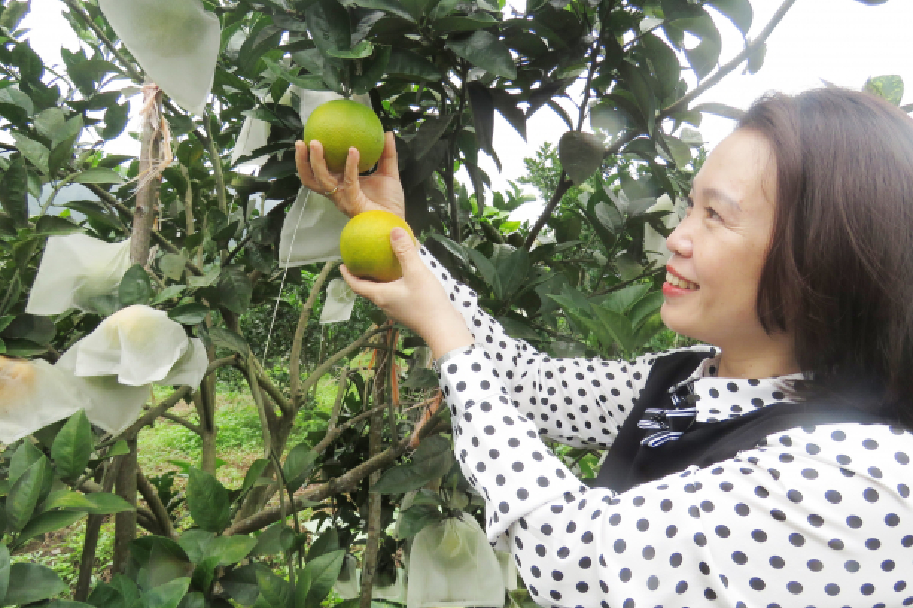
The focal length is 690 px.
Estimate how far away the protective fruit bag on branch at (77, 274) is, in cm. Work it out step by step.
Endpoints: (39, 267), (128, 267)
Physical span: about 11.0 cm
Span in the image = 128 - 39 = 89 px
Distance from the camera = focal length * physical span / span in the image = 690 * 11.0 / 89 = 85.3 cm
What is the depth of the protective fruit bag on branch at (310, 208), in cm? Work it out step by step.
Endpoints: (330, 92), (307, 264)
Physical span: about 24.5 cm
Span in the image = sqrt((330 - 307)^2 + (264 - 92)^2) = 174 px
Distance from the camera = focal length * physical span / span in the image = 690 * 24.5 / 174 = 97.2 cm
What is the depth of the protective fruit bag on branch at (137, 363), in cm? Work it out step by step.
Endpoints: (85, 413), (201, 342)
Physical span: about 15.9 cm
Span in the image = sqrt((201 - 85)^2 + (413 - 342)^2) = 136 px
Distance from the camera = focal length * physical span / span in the image = 690 * 15.9 / 136 = 80.7 cm
